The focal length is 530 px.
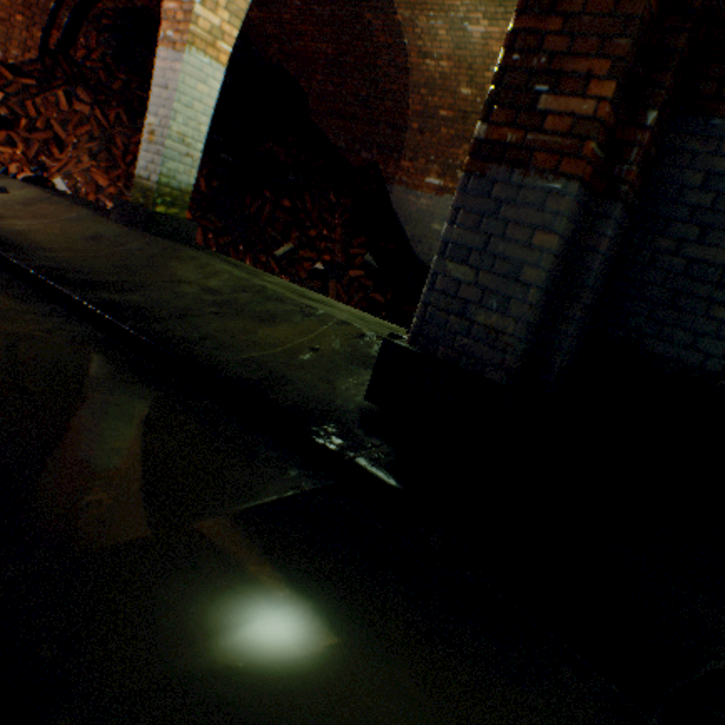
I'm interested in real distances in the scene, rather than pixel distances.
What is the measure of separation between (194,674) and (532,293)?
219 cm

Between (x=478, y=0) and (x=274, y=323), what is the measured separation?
6.27 metres

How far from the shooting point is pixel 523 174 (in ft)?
8.96

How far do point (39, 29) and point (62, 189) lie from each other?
318cm

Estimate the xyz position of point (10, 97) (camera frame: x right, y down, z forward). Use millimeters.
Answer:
(-5139, -3909, 8441)

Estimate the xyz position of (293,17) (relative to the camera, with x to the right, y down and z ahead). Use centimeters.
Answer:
(-121, -631, 1001)

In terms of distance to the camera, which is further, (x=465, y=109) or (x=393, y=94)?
(x=393, y=94)

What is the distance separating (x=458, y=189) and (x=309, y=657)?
242 cm

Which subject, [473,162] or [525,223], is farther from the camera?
[473,162]

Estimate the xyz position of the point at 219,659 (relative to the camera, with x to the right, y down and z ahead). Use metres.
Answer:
(-0.34, 0.72, 1.32)

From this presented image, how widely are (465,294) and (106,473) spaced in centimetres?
191

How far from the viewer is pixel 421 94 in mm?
9236

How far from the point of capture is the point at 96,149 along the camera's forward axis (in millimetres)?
8423

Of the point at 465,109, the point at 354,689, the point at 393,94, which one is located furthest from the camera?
the point at 393,94

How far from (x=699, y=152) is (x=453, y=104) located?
691cm

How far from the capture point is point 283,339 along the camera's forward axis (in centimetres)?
383

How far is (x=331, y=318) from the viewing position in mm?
4083

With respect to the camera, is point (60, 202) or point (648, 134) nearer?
point (648, 134)

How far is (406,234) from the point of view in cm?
981

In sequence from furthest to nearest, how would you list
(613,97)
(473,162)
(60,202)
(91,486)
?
(60,202), (473,162), (613,97), (91,486)

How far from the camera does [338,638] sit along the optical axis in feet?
4.88

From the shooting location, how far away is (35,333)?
10.6ft

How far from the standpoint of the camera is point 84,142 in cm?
863
